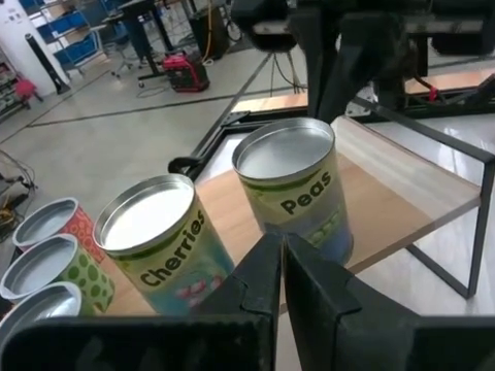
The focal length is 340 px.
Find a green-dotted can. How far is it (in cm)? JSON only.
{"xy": [56, 262], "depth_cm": 27.1}
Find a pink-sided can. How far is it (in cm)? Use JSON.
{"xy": [60, 216], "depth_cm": 32.4}
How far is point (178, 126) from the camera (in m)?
3.11
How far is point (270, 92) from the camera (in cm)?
309.4
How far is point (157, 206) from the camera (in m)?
0.20
